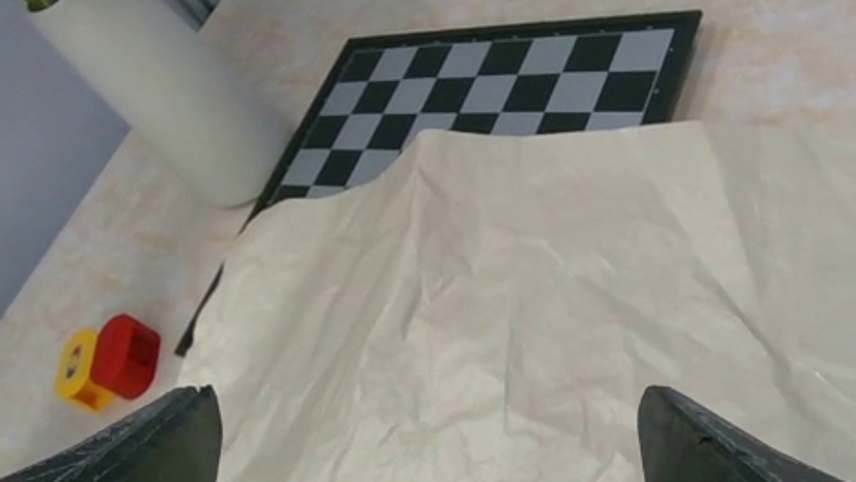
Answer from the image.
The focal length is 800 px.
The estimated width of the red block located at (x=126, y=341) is 4.6cm.
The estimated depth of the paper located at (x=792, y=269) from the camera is 42.2cm.
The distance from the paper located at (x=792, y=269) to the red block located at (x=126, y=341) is 47.6cm.
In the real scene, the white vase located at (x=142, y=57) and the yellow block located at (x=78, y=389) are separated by 25.7cm, point to point.
